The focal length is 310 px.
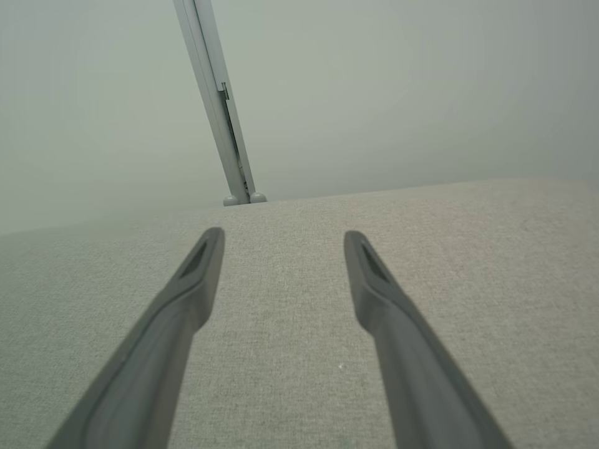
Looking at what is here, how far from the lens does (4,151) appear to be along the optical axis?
0.699 meters

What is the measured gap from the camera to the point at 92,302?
0.295 meters

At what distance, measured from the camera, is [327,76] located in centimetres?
58.4

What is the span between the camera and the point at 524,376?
19.3 centimetres

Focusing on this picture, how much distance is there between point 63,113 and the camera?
2.111 feet

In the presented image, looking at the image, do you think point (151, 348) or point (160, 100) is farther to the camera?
point (160, 100)

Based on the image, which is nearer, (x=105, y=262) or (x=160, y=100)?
(x=105, y=262)

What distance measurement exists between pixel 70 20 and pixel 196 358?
2.270ft

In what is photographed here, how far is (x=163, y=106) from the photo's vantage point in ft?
2.076

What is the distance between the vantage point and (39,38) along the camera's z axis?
56.0 cm

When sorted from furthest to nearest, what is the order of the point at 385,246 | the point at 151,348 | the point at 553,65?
the point at 553,65 → the point at 385,246 → the point at 151,348

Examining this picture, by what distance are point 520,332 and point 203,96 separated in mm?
638

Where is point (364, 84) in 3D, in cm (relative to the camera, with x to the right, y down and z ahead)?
(12.5, -27.2, 58.8)

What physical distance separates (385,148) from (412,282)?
456 mm

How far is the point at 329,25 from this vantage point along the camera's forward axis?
0.536m

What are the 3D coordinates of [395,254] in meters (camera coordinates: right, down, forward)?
(0.092, 0.028, 0.299)

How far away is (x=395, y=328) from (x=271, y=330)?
0.186m

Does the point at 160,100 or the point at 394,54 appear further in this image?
the point at 160,100

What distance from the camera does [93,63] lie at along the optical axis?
58.7 centimetres

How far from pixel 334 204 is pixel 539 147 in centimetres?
52.3

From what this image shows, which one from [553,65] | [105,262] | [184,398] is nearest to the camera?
[184,398]

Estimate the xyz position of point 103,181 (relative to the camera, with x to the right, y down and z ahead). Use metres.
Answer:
(-0.494, -0.109, 0.739)

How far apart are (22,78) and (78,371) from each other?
71.1cm
